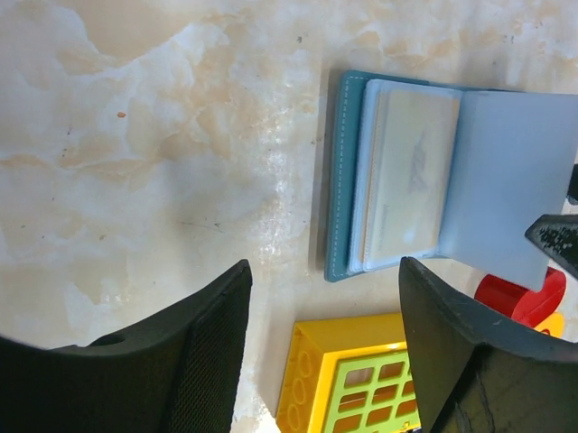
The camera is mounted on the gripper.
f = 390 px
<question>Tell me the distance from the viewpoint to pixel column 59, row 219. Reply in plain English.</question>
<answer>Pixel column 59, row 219 is at a depth of 6.0 in.</answer>
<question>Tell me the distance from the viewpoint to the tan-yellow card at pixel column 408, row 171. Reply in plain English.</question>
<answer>The tan-yellow card at pixel column 408, row 171 is at a depth of 7.8 in.</answer>
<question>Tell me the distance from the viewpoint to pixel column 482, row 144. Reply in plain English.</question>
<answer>Pixel column 482, row 144 is at a depth of 8.2 in.</answer>
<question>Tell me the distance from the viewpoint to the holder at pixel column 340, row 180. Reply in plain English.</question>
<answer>The holder at pixel column 340, row 180 is at a depth of 7.3 in.</answer>
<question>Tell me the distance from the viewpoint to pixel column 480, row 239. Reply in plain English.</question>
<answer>Pixel column 480, row 239 is at a depth of 8.5 in.</answer>
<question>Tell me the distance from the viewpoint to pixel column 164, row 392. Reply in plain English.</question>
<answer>Pixel column 164, row 392 is at a depth of 2.7 in.</answer>
